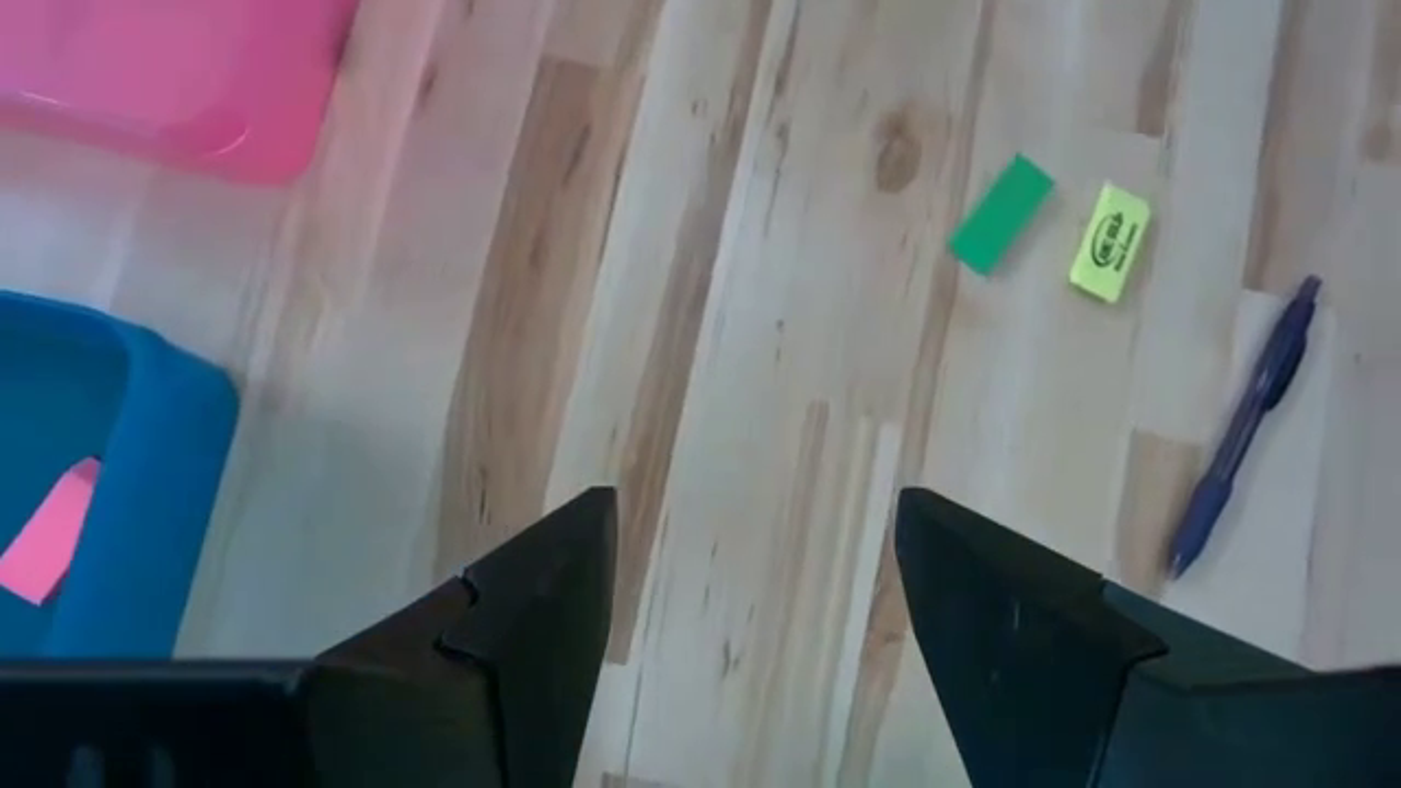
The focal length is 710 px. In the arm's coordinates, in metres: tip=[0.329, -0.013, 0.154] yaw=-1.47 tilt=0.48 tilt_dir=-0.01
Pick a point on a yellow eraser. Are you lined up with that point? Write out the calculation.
Yellow eraser: at (1115, 244)
Where the gripper would land: (709, 504)
Gap right in the picture ≈ 0.170 m
Gap up in the picture ≈ 0.107 m
Picture right, in the arm's axes = (cos(yaw), sin(yaw)) = (cos(-1.47), sin(-1.47)) = (0.101, -0.995)
Picture up, in the arm's axes = (-sin(yaw), cos(yaw)) = (0.995, 0.101)
Move = gap right × picture right + gap up × picture up = 0.170 × (0.101, -0.995) + 0.107 × (0.995, 0.101) = (0.124, -0.158) m
Goal = tip + move = (0.329, -0.013) + (0.124, -0.158) = (0.453, -0.171) m
Distance to move = √(0.124² + (-0.158)²) = 0.201 m
Lined up (within 0.02 m)? 0.201 ≥ 0.02, so no
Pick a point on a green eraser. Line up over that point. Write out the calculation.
Green eraser: at (1001, 217)
Where the gripper would land: (709, 504)
Gap right in the picture ≈ 0.122 m
Gap up in the picture ≈ 0.118 m
Picture right, in the arm's axes = (cos(yaw), sin(yaw)) = (cos(-1.47), sin(-1.47)) = (0.101, -0.995)
Picture up, in the arm's axes = (-sin(yaw), cos(yaw)) = (0.995, 0.101)
Move = gap right × picture right + gap up × picture up = 0.122 × (0.101, -0.995) + 0.118 × (0.995, 0.101) = (0.130, -0.109) m
Goal = tip + move = (0.329, -0.013) + (0.130, -0.109) = (0.459, -0.122) m
Distance to move = √(0.130² + (-0.109)²) = 0.170 m
Lined up before the move (within 0.02 m)? 0.170 ≥ 0.02, so no
